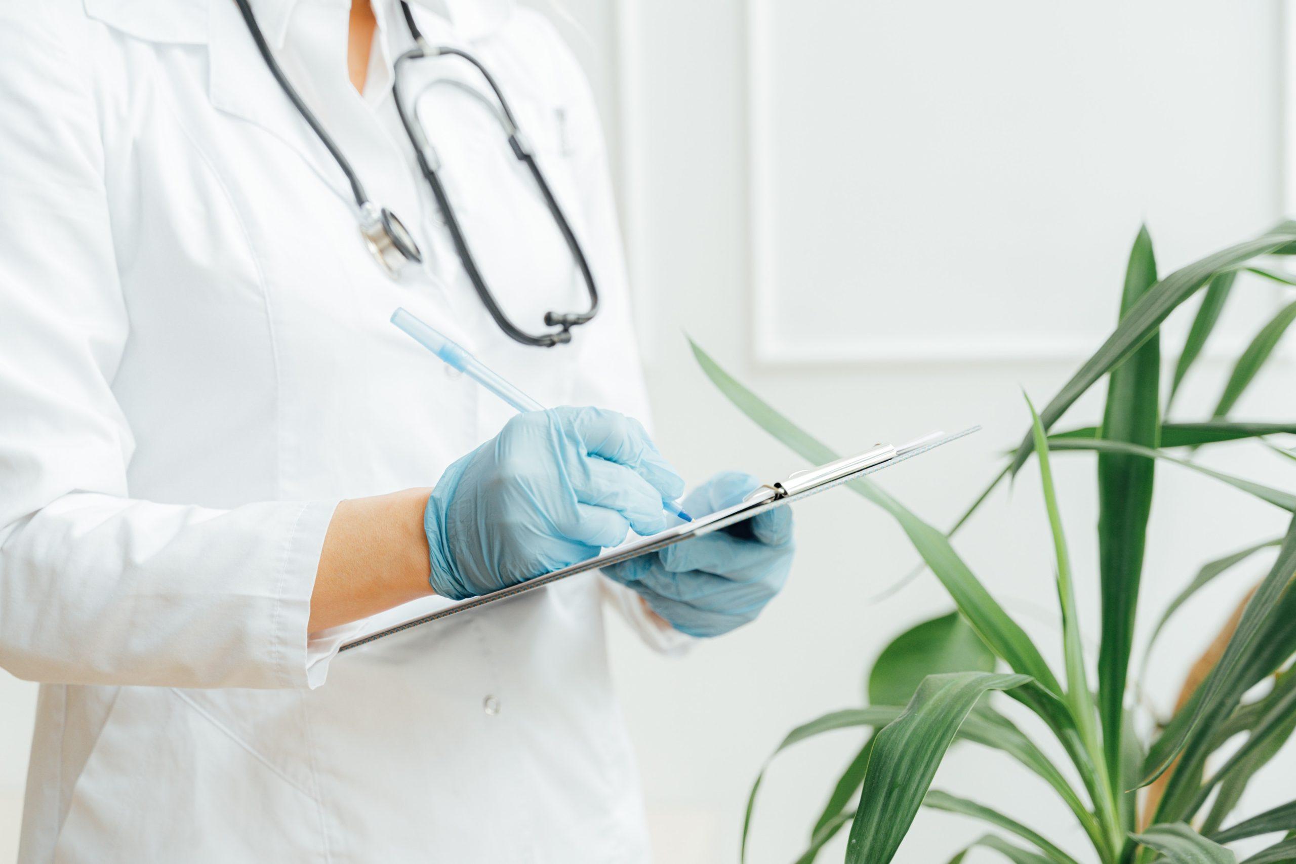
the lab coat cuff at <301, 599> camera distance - 22 inches
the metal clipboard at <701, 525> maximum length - 10 inches
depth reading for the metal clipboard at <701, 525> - 20 inches
